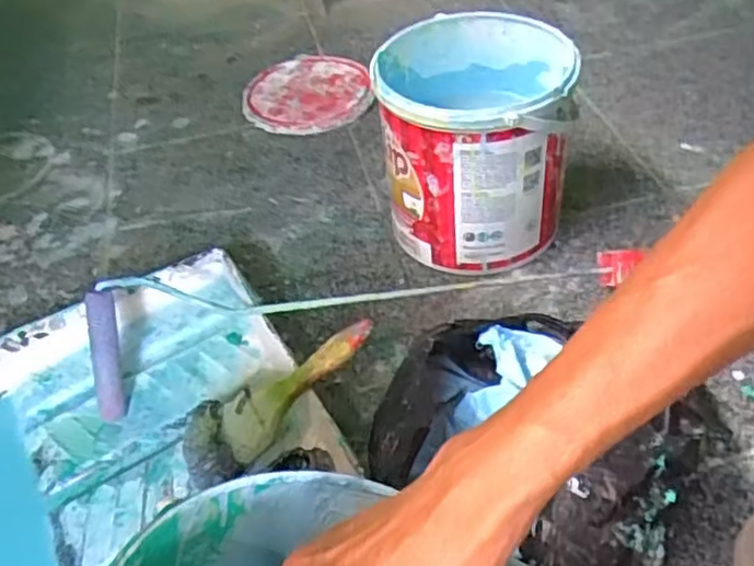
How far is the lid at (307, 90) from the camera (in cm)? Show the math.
Opposite edges: (242, 96), (374, 96)
Real size ≈ 18.0 cm
Size in the image = 374 − 242 = 132 px
Focal length ≈ 720 px
Distance = focal length × real size / size in the image = 720 × 18.0 / 132 = 98.2 cm
